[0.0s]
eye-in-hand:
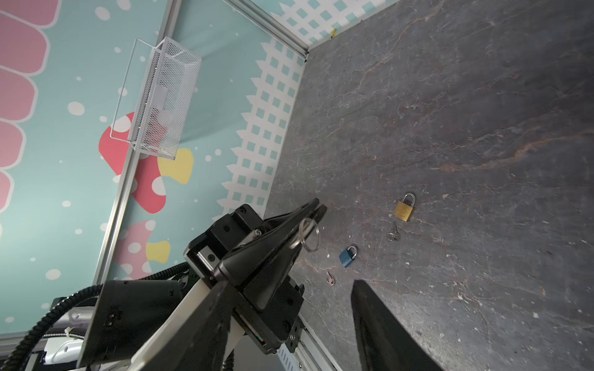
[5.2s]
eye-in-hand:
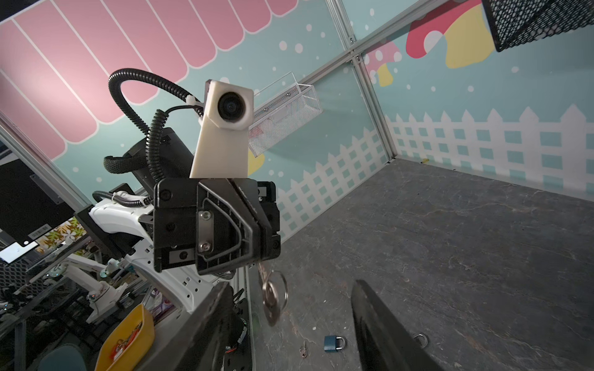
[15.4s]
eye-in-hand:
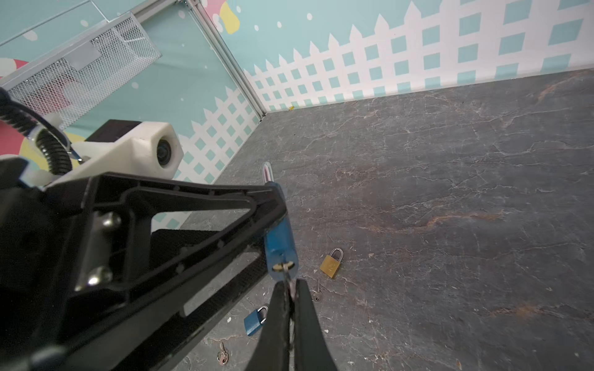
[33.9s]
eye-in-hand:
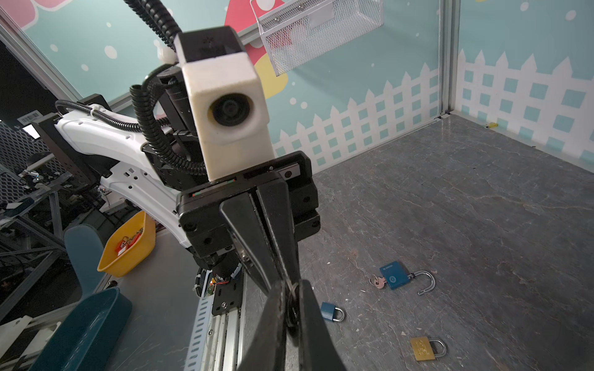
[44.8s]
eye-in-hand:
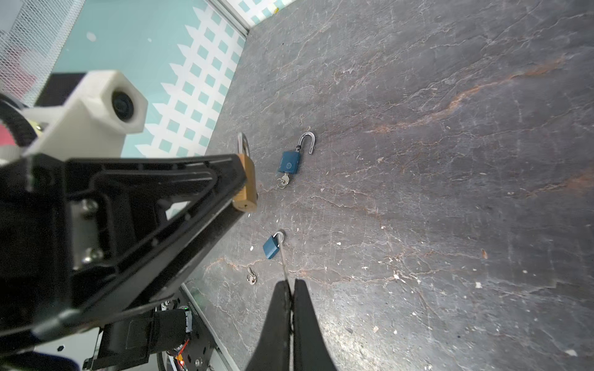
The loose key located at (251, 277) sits 34.5 centimetres from the camera.
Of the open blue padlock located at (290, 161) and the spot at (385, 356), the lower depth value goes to the spot at (385, 356).
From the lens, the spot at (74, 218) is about 8.7 centimetres away.
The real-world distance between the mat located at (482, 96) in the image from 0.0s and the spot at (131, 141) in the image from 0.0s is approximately 74.6 centimetres.
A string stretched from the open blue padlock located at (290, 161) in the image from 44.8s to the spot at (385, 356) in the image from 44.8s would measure 25.9 centimetres.
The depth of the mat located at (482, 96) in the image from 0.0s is 29.8 centimetres.
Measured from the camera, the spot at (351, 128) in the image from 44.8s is 30.5 centimetres away.
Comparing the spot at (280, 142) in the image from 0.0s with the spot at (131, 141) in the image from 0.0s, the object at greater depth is the spot at (280, 142) in the image from 0.0s.
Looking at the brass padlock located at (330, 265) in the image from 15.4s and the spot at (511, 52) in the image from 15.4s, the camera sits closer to the brass padlock located at (330, 265) in the image from 15.4s.
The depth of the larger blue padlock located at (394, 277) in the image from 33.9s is 36.5 centimetres.
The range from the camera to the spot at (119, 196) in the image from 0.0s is 57.8 centimetres.
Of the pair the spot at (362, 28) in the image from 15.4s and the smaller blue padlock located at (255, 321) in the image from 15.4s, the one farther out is the spot at (362, 28) in the image from 15.4s.
